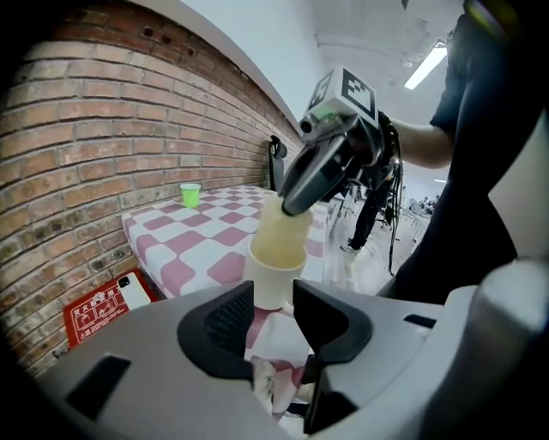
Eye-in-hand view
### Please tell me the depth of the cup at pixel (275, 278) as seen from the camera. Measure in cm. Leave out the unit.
14.5

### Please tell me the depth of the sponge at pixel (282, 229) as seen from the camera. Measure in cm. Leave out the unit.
16.2

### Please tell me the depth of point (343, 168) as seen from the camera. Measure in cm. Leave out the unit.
13.2

